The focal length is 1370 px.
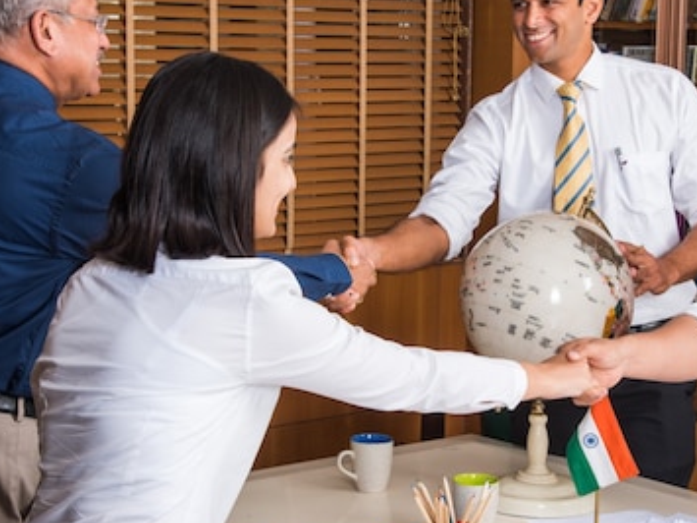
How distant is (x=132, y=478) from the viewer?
1.69m

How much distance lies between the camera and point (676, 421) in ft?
9.79

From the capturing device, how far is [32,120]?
2.52 metres

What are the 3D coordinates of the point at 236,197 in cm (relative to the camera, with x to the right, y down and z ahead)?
(-14, -8, 175)

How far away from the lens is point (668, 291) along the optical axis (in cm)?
305

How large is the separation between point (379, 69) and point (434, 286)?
0.79 meters

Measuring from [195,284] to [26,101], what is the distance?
3.24 feet

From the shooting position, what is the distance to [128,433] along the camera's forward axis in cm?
170

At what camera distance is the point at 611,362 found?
2247 mm

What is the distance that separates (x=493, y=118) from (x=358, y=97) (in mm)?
1526

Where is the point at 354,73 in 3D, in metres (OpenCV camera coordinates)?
(0.02, -0.65, 4.73)

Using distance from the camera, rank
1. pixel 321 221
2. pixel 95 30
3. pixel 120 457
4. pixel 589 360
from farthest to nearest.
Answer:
pixel 321 221, pixel 95 30, pixel 589 360, pixel 120 457

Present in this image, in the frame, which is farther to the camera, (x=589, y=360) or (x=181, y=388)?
(x=589, y=360)

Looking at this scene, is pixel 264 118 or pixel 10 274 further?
pixel 10 274

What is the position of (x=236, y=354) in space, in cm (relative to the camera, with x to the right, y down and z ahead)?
(-14, 12, 174)

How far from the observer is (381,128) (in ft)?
15.9

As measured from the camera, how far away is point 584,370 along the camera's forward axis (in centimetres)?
220

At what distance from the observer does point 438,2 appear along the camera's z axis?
16.2ft

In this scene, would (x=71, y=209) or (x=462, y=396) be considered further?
(x=71, y=209)

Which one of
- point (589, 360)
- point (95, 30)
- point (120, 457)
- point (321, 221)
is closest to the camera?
point (120, 457)

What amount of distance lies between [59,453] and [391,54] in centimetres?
327

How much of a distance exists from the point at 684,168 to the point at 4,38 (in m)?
1.53

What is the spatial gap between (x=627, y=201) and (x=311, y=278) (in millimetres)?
833
